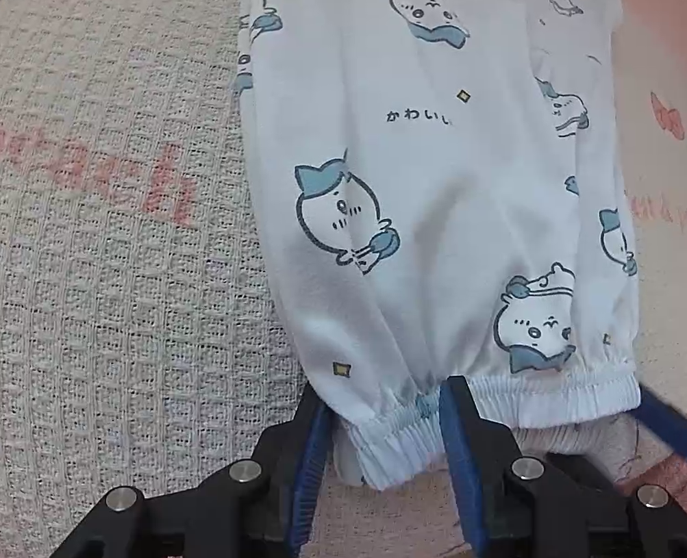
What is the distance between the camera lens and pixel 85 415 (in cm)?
10.7

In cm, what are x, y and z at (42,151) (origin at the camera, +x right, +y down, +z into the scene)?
(-10.2, -4.2, 11.0)

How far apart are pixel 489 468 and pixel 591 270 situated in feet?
0.369

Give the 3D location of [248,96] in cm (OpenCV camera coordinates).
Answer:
(-3.5, -6.4, 13.8)

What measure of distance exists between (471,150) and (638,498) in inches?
5.07

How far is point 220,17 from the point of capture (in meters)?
0.138

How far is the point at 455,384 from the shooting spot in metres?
0.113

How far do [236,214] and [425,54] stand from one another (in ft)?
0.331

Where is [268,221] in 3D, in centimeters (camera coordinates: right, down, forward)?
(-2.4, -1.8, 13.1)

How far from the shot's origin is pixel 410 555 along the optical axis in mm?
138

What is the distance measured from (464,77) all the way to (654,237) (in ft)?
0.618

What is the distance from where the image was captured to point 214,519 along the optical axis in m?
0.066

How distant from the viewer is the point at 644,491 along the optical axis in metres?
0.061

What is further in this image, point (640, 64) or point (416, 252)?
point (640, 64)

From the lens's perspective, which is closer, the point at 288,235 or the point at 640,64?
the point at 288,235

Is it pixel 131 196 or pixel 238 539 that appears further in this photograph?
pixel 131 196

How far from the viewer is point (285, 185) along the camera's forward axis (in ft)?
0.434

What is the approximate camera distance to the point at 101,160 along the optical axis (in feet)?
0.388

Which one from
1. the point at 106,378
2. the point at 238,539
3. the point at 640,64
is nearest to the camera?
the point at 238,539

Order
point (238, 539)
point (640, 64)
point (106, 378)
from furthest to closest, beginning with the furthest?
1. point (640, 64)
2. point (106, 378)
3. point (238, 539)

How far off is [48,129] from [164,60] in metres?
0.048

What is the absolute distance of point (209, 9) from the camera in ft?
0.448

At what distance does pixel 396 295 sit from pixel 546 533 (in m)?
0.087
